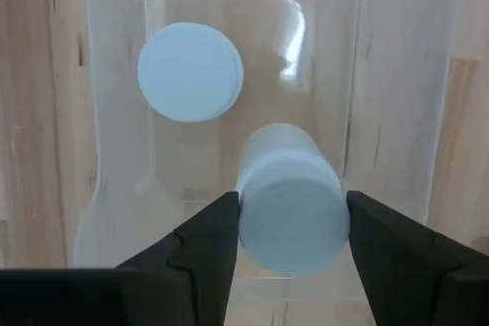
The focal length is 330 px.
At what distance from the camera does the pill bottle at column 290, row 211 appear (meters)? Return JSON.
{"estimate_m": 0.102}
